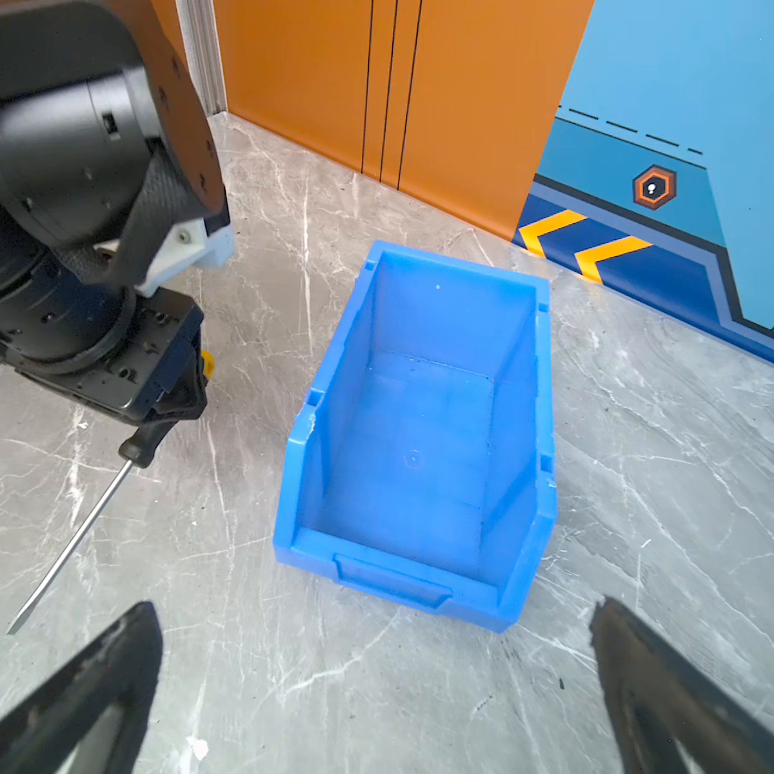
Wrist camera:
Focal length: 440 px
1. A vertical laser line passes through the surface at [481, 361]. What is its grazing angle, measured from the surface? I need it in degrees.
about 6 deg
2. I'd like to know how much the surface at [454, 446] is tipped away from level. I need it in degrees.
about 3 deg
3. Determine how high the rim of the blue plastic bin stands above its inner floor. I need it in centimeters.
about 10.9 centimeters
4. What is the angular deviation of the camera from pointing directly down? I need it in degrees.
about 40 deg
